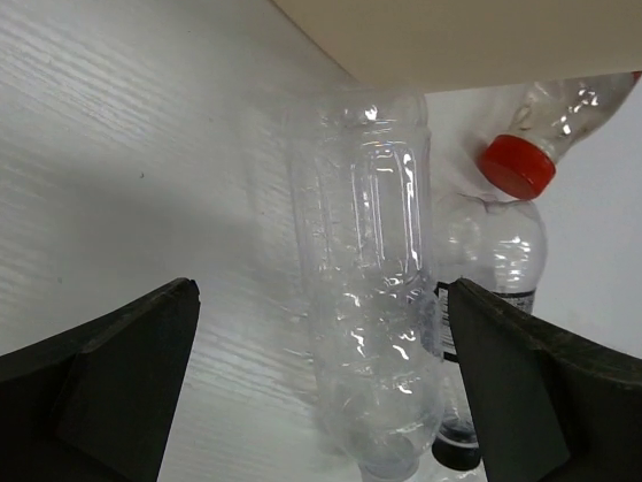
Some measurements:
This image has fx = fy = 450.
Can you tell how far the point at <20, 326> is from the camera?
That's 0.184 meters.
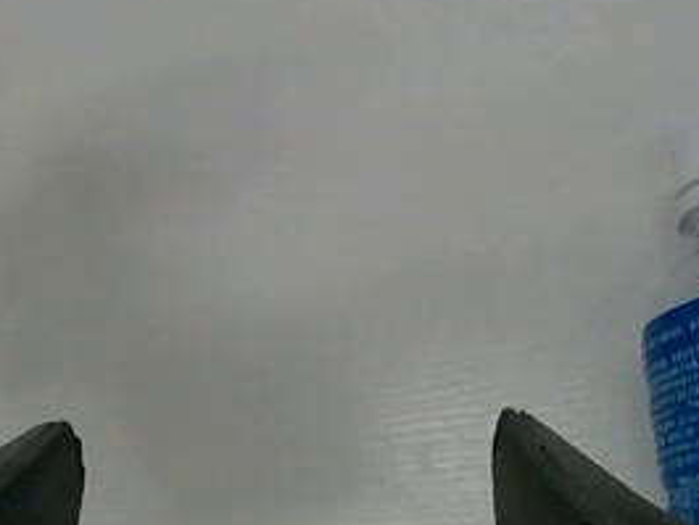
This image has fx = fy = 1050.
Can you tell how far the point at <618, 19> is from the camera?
That's 0.329 meters.
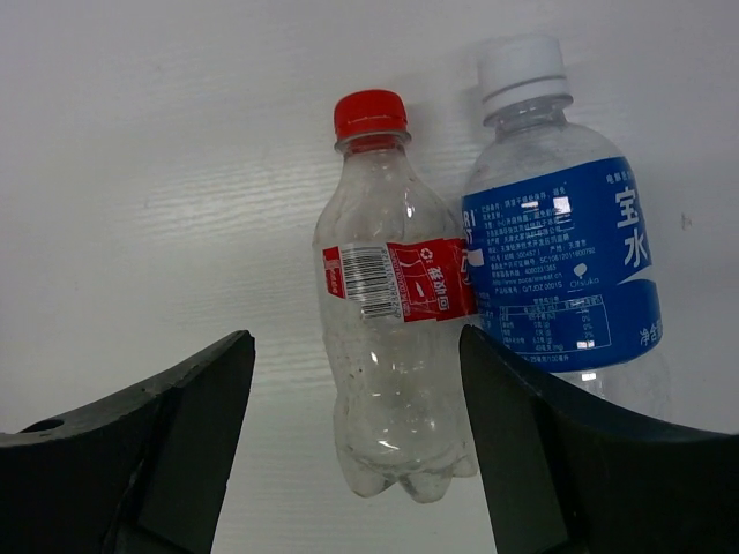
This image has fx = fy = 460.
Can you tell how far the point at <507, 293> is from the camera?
That's 0.156 meters.
